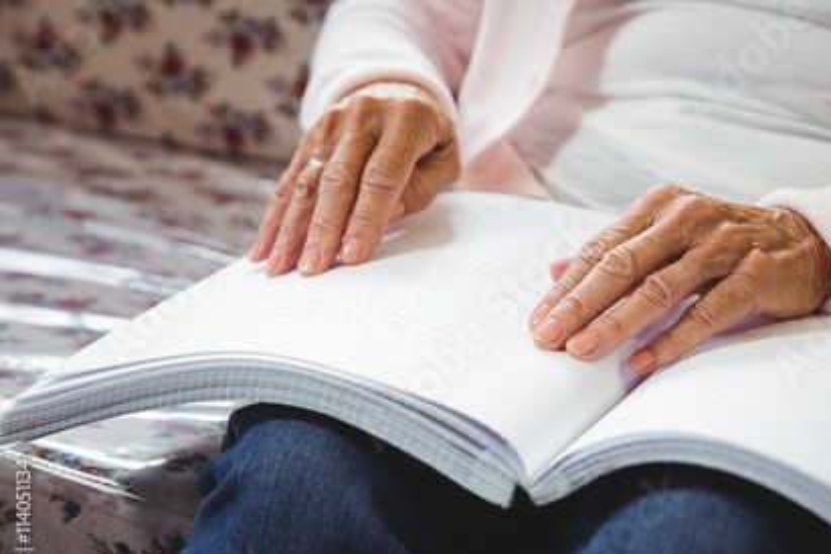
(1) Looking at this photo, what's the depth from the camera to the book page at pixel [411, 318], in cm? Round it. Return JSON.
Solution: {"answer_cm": 81}
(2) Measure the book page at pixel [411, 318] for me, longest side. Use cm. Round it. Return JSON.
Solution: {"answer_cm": 26}
